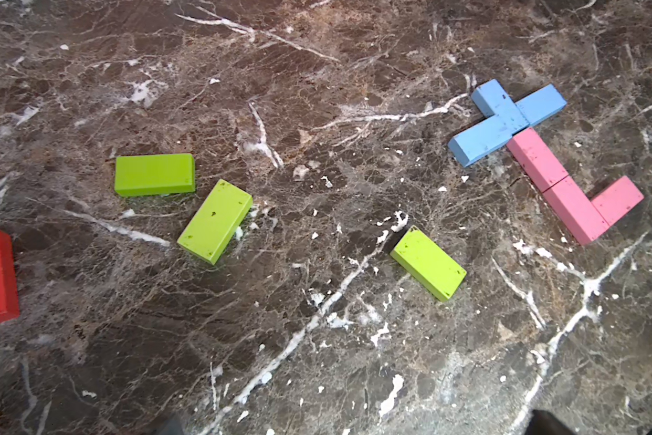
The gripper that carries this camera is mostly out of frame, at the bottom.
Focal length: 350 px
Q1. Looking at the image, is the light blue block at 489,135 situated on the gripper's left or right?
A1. Right.

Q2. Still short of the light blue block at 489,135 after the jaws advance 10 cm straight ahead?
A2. Yes.

